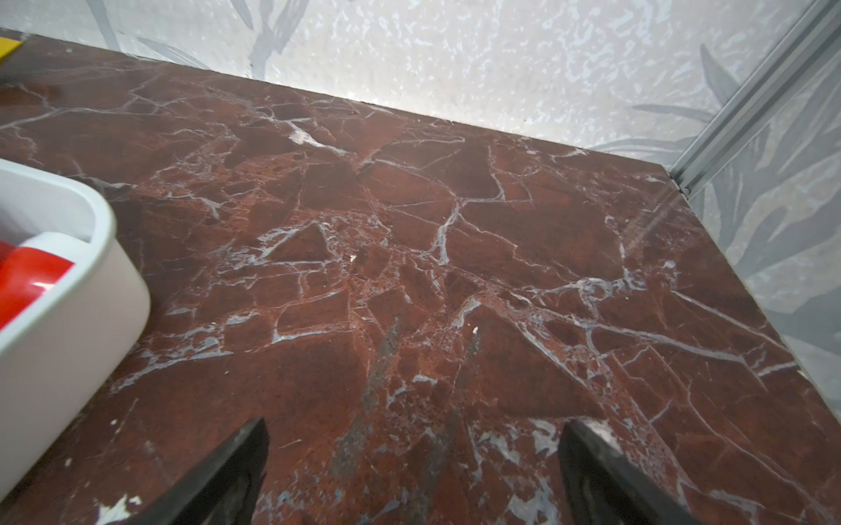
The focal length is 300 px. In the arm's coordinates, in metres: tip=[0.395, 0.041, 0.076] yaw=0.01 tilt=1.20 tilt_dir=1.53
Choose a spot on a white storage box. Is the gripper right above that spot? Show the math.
White storage box: pixel (68, 340)
Spot straight below the gripper: (393, 473)
Offset right in the image ≈ -0.142 m
Offset up in the image ≈ 0.032 m
Image right, in the arm's axes = (cos(yaw), sin(yaw)) = (cos(0.01), sin(0.01)) = (1.000, 0.010)
Image up, in the arm's axes = (-sin(yaw), cos(yaw)) = (-0.010, 1.000)
Move = offset right × image right + offset up × image up = -0.142 × (1.000, 0.010) + 0.032 × (-0.010, 1.000) = (-0.142, 0.031) m
Target = tip + move = (0.395, 0.041) + (-0.142, 0.031) = (0.253, 0.072) m
Distance to move = √((-0.142)² + 0.031²) = 0.145 m
Lined up (within 0.02 m)? 0.145 ≥ 0.02, so no
